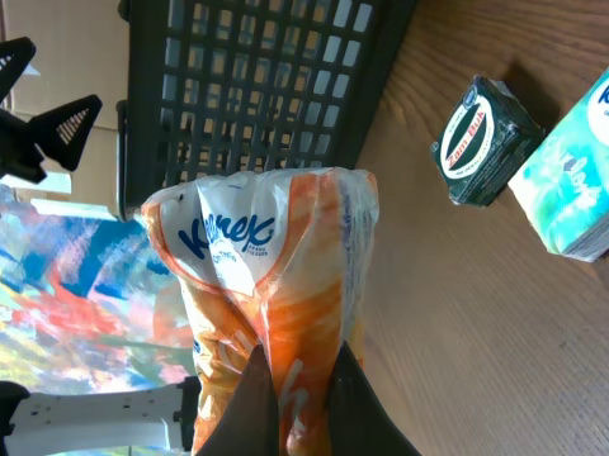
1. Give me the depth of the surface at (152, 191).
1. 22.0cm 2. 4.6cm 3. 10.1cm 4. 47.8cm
4
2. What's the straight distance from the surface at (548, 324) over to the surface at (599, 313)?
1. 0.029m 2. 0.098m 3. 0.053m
1
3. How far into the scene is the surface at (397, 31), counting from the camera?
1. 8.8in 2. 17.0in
2
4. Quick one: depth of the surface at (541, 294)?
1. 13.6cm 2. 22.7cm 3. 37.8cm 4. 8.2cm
2
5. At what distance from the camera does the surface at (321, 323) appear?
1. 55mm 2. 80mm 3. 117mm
2
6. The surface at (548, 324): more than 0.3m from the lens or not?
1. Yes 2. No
2
